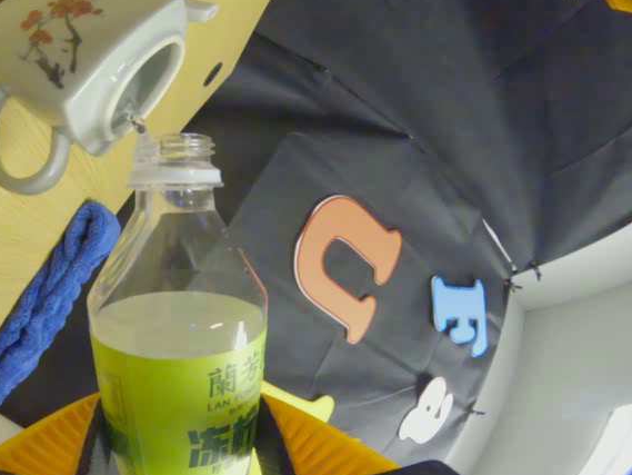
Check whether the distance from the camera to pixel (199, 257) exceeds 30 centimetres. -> no
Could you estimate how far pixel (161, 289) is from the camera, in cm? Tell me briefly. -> The z-distance from the camera to pixel (161, 289) is 9 centimetres.
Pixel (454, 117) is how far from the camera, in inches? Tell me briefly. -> From where the picture was taken, pixel (454, 117) is about 40 inches away.
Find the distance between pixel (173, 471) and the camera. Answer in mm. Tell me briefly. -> The camera sees pixel (173, 471) at a depth of 92 millimetres.
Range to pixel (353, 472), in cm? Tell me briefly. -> Pixel (353, 472) is at a depth of 8 centimetres.
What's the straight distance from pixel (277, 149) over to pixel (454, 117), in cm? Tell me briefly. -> The Euclidean distance from pixel (277, 149) to pixel (454, 117) measures 61 centimetres.
